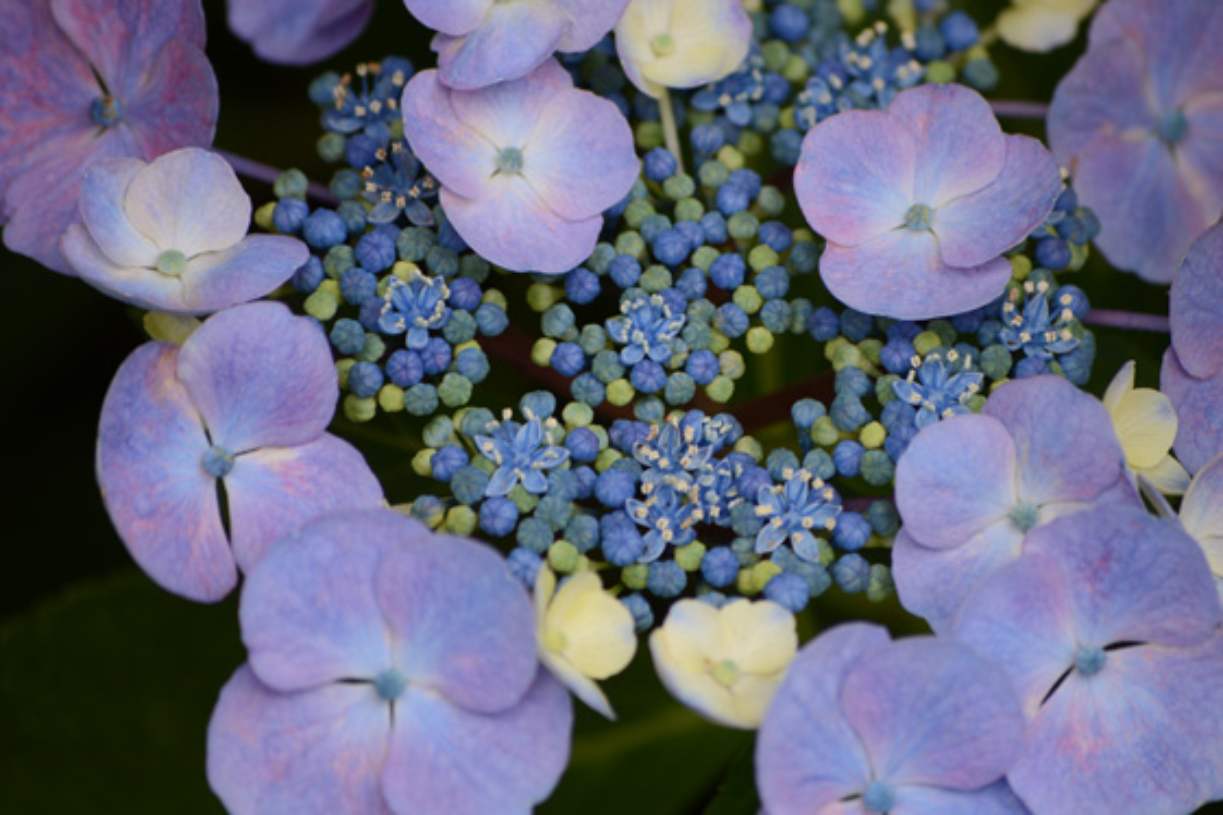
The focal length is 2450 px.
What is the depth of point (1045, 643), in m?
0.246
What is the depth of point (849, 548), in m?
0.256
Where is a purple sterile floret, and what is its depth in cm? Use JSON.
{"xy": [1187, 107], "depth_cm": 29.8}
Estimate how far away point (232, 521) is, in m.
0.255
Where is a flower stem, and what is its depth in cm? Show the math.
Location: (271, 175)
Endpoints: (214, 151), (338, 201)
Apparent span = √((338 - 214)² + (201 - 151)²) = 134 px
True span ≈ 1.6 cm
Depth = focal length · true span / apparent span = 2450 · 1.6 / 134 = 29.3 cm
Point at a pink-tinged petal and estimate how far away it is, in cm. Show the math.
Location: (162, 478)
Endpoints: (129, 356), (195, 600)
Apparent span = √((195 - 129)² + (600 - 356)²) = 253 px
True span ≈ 2.6 cm
Depth = focal length · true span / apparent span = 2450 · 2.6 / 253 = 25.2 cm
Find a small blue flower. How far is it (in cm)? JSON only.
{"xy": [519, 456], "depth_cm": 25.6}
